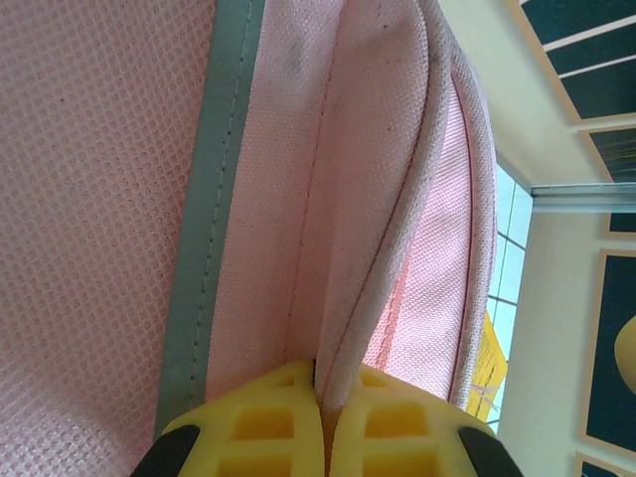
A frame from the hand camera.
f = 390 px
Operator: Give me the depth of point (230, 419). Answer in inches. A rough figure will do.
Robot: 3 in
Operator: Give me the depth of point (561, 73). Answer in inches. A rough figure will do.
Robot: 16 in
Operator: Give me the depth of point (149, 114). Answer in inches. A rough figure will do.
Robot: 3 in
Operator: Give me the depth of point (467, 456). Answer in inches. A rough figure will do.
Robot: 2 in
